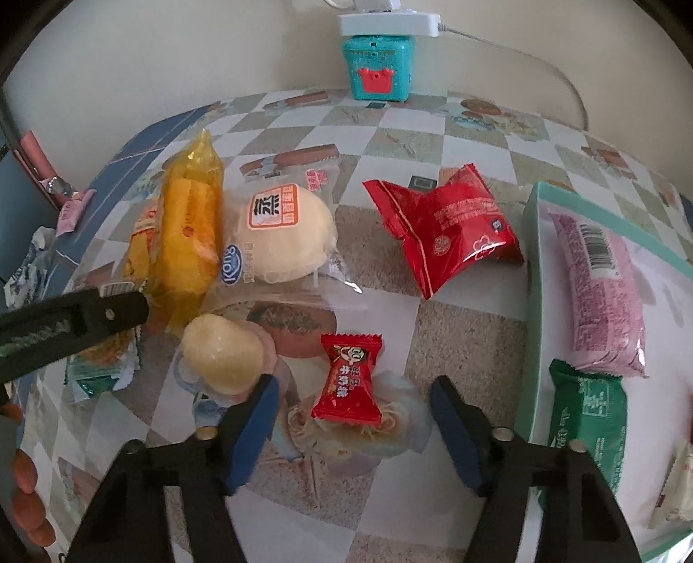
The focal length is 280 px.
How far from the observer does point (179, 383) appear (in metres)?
0.14

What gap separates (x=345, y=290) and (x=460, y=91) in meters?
0.35

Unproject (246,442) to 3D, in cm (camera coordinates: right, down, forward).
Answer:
(-3.2, 4.9, 7.1)

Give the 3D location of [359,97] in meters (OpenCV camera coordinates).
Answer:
(0.015, -0.237, 0.299)

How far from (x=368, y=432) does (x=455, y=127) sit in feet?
0.94

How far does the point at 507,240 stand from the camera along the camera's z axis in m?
0.12

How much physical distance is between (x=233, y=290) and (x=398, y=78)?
30.5 centimetres

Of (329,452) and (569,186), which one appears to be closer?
(329,452)

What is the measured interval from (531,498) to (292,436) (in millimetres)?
124

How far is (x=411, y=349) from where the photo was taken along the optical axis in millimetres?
132

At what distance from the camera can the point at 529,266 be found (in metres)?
0.14

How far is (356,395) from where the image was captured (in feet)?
0.36

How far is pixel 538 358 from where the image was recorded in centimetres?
9.0

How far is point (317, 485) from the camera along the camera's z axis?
10.1 centimetres

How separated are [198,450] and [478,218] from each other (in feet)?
0.48

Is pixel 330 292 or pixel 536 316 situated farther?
pixel 330 292

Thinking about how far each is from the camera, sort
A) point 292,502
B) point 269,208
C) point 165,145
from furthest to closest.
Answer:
point 165,145 → point 269,208 → point 292,502

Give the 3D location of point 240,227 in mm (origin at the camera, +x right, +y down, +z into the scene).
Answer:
(-53, -28, 131)

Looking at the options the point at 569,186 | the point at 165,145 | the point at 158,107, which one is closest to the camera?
the point at 569,186

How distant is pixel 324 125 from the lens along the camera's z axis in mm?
265

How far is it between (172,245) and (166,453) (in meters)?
0.10

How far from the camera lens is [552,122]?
25.1 centimetres

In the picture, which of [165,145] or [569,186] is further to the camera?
[165,145]
